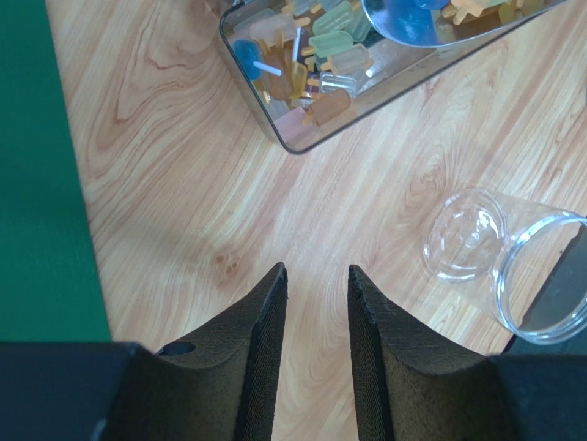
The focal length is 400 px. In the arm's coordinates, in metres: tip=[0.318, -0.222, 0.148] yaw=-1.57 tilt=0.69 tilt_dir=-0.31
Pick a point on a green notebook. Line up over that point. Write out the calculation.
Green notebook: pixel (10, 277)
Spot straight below the gripper: (270, 207)
Gap right in the picture ≈ -0.161 m
Gap up in the picture ≈ -0.035 m
Picture right, in the arm's axes = (cos(yaw), sin(yaw)) = (cos(-1.57), sin(-1.57)) = (0.001, -1.000)
Picture up, in the arm's axes = (-sin(yaw), cos(yaw)) = (1.000, 0.001)
Move = gap right · picture right + gap up · picture up = -0.161 · (0.001, -1.000) + (-0.035) · (1.000, 0.001) = (-0.035, 0.161) m
Goal = tip + move = (0.318, -0.222) + (-0.035, 0.161) = (0.283, -0.061) m
Length of the move = √((-0.035)² + 0.161²) = 0.165 m
Lined up before moving (within 0.02 m)? 0.165 ≥ 0.02, so no
